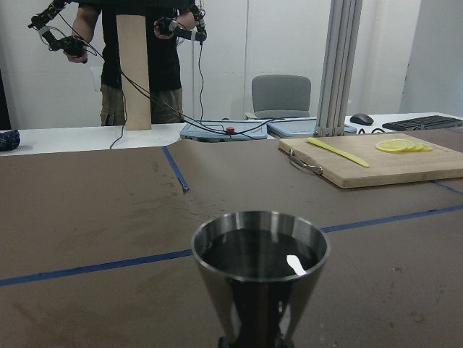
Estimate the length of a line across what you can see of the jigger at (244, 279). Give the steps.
Real size: about 5.6 cm
Endpoints: (202, 279), (317, 279)
Size in pixels = 317 - 202 = 115 px
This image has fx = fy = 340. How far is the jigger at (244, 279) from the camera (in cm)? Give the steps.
Depth = focal length * real size / size in pixels = 340 * 5.6 / 115 = 16.6 cm
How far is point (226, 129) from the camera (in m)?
1.112
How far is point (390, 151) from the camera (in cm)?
64.8
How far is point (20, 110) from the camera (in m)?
2.211
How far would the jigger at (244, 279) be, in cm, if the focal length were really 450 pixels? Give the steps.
Depth = focal length * real size / size in pixels = 450 * 5.6 / 115 = 21.9 cm
